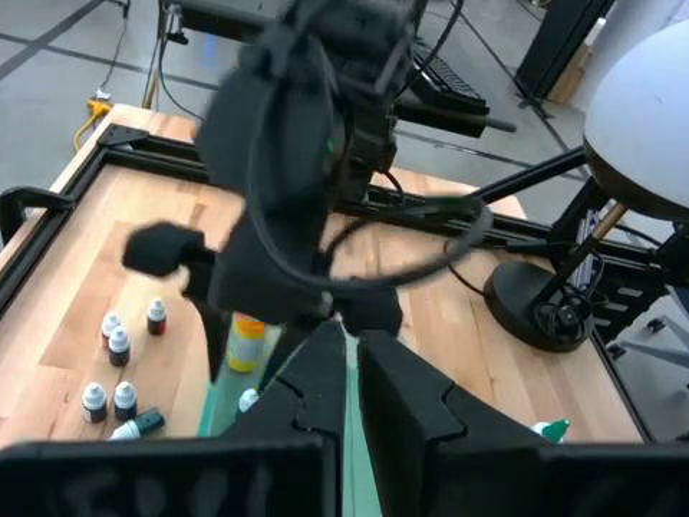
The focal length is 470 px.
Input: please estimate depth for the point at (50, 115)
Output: 211.9 centimeters
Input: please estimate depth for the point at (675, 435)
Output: 181.1 centimeters
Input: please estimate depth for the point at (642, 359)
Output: 209.1 centimeters
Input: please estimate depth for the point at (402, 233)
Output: 73.6 centimeters
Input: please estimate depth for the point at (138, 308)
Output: 49.3 centimeters
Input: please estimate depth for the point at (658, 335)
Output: 215.8 centimeters
